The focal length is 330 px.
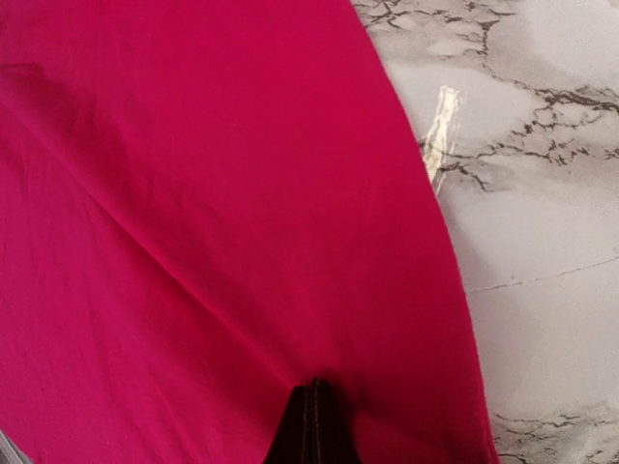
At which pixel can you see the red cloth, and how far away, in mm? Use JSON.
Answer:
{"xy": [222, 222], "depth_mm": 108}

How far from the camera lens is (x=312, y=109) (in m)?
0.10

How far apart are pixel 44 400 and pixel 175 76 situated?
0.656ft

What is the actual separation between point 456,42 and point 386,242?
65 millimetres

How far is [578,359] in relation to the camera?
6.8cm

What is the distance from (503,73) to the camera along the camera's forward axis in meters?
0.08

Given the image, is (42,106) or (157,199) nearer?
(157,199)

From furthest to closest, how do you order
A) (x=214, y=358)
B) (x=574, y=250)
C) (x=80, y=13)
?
(x=80, y=13) > (x=214, y=358) > (x=574, y=250)

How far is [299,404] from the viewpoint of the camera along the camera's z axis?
0.08m

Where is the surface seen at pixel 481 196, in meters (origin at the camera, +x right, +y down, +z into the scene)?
(0.048, -0.009, 0.081)

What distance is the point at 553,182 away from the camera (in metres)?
0.07

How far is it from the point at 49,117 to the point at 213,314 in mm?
145

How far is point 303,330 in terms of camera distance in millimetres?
98

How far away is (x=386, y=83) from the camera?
90mm

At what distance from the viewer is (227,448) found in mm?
102

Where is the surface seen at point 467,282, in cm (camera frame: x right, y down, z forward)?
(4.5, 1.4, 8.2)

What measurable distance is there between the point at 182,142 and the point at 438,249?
0.09 m

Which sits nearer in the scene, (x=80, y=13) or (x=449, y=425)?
(x=449, y=425)
